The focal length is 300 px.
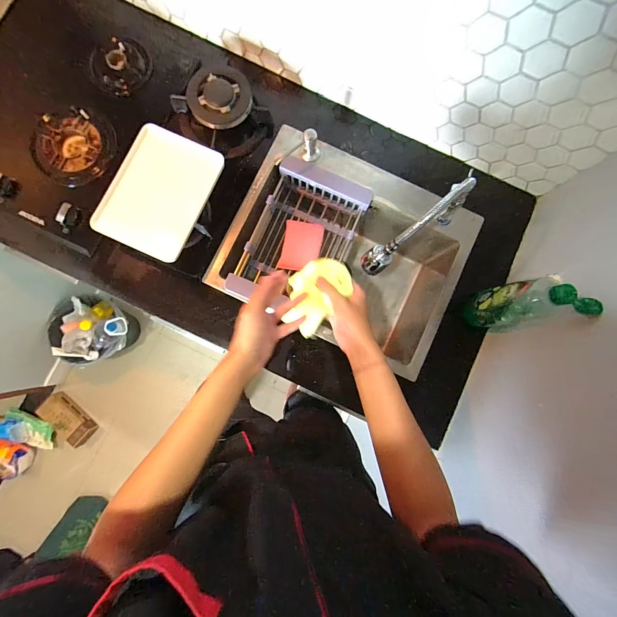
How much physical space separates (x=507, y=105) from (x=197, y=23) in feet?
2.124

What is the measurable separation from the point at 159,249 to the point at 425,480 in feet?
1.856

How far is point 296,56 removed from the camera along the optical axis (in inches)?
24.15

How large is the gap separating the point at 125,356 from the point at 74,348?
0.334 m

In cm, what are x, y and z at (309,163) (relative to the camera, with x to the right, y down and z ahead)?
(0.3, -31.9, 66.7)

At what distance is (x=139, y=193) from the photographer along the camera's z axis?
22.00 inches

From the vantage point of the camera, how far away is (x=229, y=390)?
0.405 metres

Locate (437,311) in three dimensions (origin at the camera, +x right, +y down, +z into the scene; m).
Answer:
(0.278, 0.006, 0.654)

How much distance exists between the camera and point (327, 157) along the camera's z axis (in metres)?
0.666

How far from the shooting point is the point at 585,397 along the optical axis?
37.7 cm

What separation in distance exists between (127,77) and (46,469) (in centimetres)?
149.5

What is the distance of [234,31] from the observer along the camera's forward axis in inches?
24.39

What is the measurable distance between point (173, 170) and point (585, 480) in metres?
0.746

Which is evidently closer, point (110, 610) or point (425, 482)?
point (110, 610)

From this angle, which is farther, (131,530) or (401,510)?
(401,510)

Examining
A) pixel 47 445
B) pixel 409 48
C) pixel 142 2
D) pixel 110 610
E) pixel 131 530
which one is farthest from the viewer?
pixel 47 445

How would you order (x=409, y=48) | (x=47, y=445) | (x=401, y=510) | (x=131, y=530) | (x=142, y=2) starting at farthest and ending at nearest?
(x=47, y=445) > (x=142, y=2) > (x=409, y=48) > (x=401, y=510) > (x=131, y=530)

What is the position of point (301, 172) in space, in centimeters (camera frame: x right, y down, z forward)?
(-1.5, -30.5, 67.9)

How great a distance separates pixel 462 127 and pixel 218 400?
0.663 meters

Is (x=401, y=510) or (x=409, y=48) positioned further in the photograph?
(x=409, y=48)

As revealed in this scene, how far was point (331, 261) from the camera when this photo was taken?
0.515 metres

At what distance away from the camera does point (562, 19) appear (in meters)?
0.393

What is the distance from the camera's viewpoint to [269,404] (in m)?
1.200
